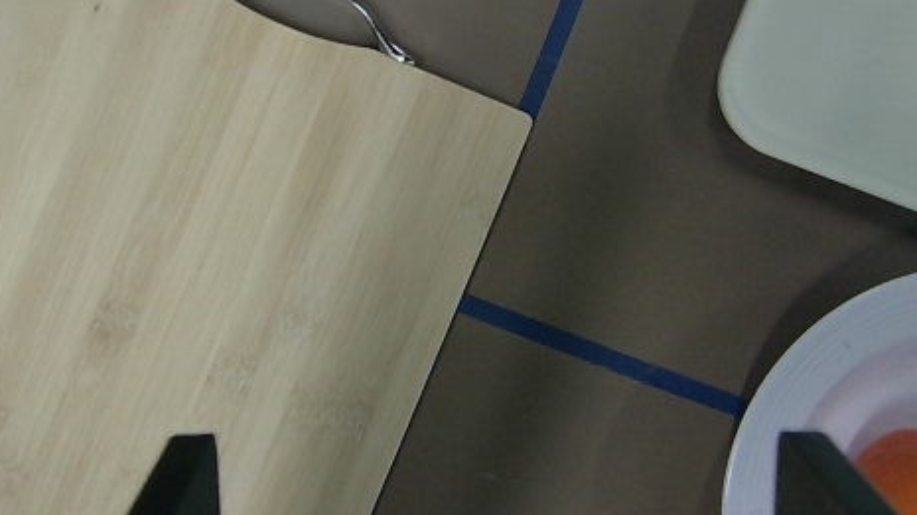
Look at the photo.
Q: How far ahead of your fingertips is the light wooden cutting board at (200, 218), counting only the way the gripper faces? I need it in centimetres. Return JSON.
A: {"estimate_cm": 25.2}
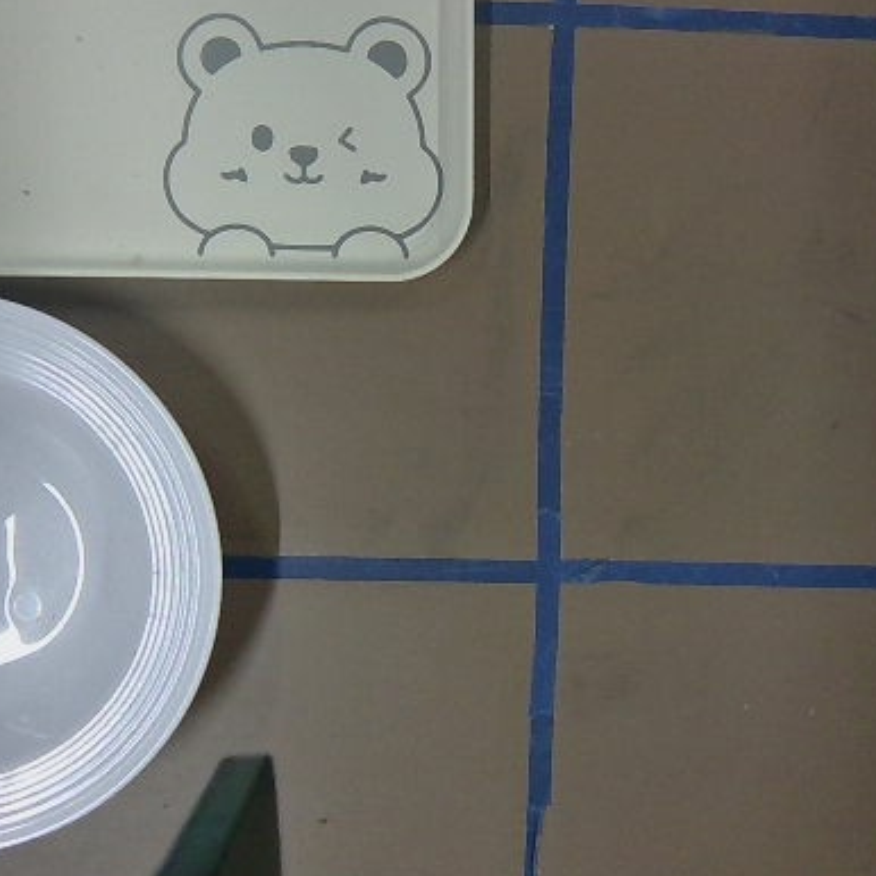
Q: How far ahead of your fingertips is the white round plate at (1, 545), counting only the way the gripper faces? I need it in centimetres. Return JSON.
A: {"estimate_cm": 27.9}
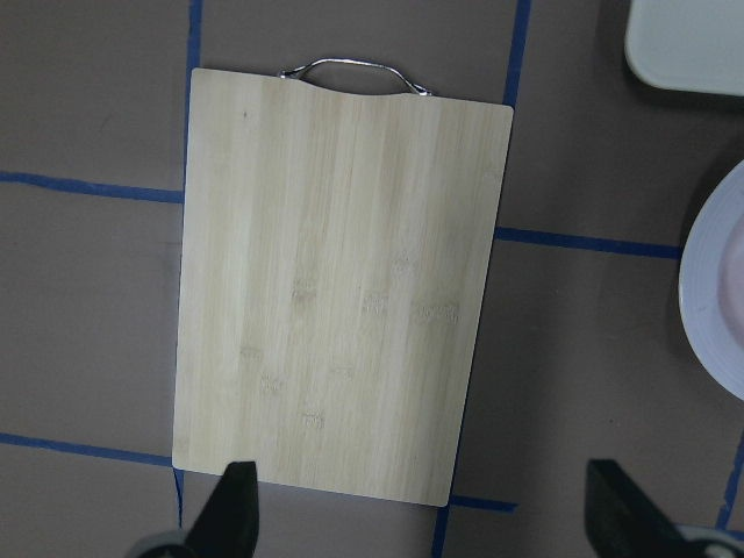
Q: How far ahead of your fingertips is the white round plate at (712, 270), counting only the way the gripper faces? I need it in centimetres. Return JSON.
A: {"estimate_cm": 24.1}
